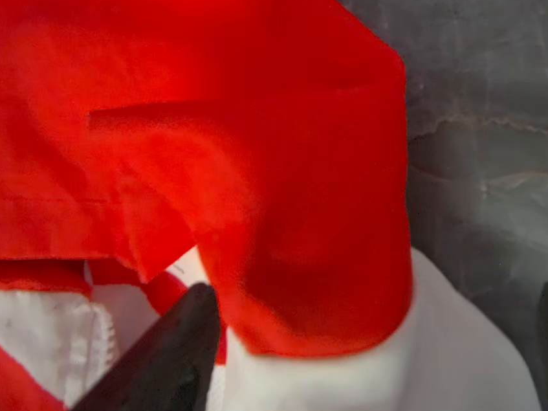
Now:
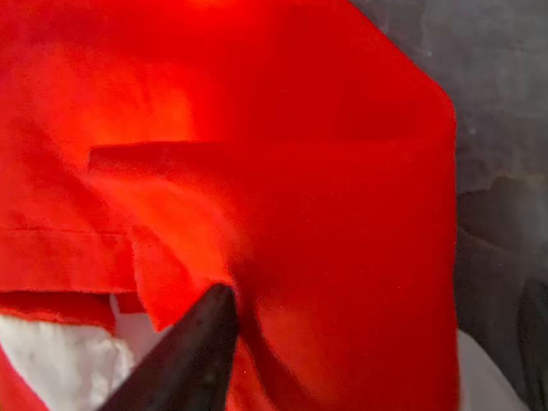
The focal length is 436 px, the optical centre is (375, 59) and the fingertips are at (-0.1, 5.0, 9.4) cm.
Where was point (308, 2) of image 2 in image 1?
out of view
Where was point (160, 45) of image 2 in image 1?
[145, 23]
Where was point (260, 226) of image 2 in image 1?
[251, 162]
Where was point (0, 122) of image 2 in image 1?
out of view
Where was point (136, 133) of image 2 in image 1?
[126, 98]
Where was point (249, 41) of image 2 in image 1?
[229, 17]
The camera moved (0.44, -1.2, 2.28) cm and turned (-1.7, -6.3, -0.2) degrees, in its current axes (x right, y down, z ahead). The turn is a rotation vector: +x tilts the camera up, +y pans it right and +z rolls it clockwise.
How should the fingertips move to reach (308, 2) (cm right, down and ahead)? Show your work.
In image 1: out of view, so can't triangulate
Depth ≈ 10.6 cm
Right of the camera = (x − centre x) × depth / focal length = (308 − 375) × 10.6 / 436 = -1.6 cm
Down from the camera = (y − centre y) × depth / focal length = (2 − 59) × 10.6 / 436 = -1.4 cm
From the fingertips = (right, down, depth) − fingertips = (-1.6, -1.4, 10.6) − (-0.1, 5.0, 9.4) = (-1.5, -6.4, 1.2) cm
Between the fingers? no
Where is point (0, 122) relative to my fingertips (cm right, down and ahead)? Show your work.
In image 1: out of view, so can't triangulate
Depth ≈ 14.0 cm
Right of the camera = (x − centre x) × depth / focal length = (0 − 375) × 14.0 / 436 = -12.0 cm
Down from the camera = (y − centre y) × depth / focal length = (122 − 59) × 14.0 / 436 = 2.0 cm
From the fingertips = (right, down, depth) − fingertips = (-12.0, 2.0, 14.0) − (-0.1, 5.0, 9.4) = (-11.9, -3.0, 4.6) cm
Between the fingers? no
